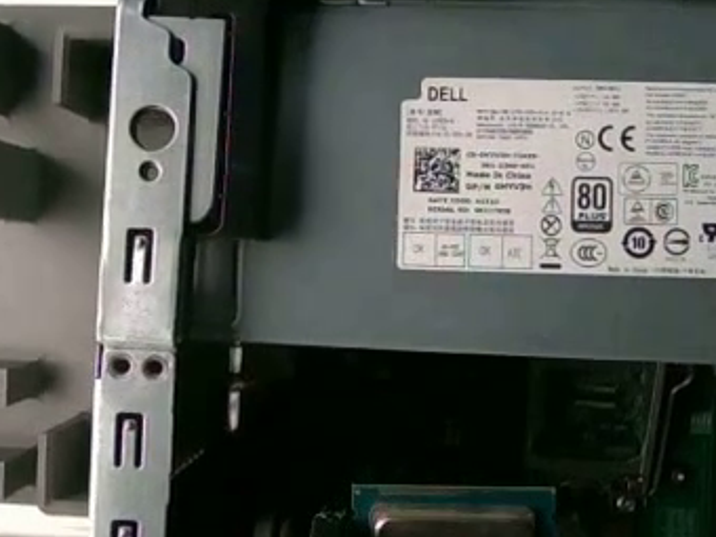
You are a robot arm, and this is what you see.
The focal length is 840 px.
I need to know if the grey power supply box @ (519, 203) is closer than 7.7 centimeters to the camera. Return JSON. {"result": false}
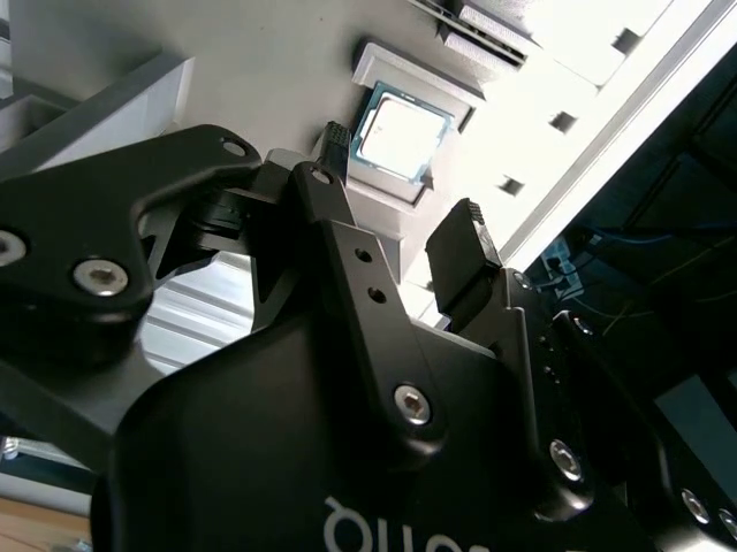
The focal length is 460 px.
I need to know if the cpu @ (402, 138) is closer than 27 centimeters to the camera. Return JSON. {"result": true}
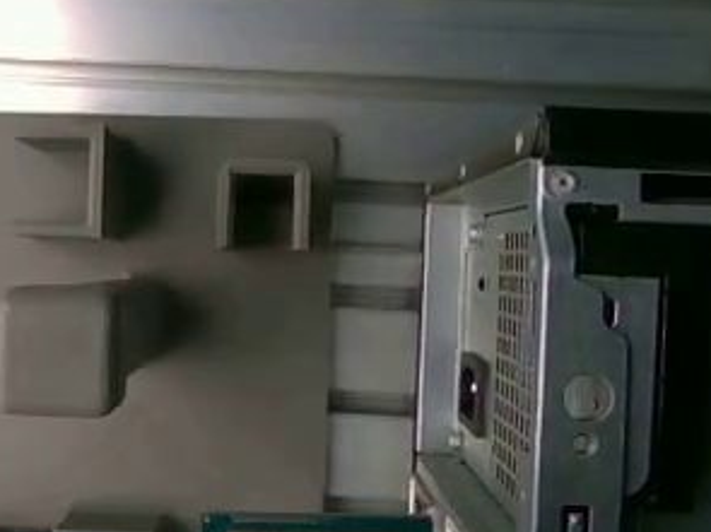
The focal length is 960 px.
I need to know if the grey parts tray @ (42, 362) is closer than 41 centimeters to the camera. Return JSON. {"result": true}
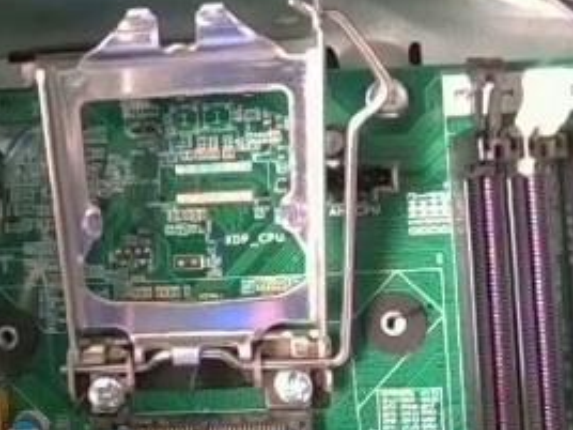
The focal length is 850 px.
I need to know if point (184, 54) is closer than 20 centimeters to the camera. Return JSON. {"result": true}
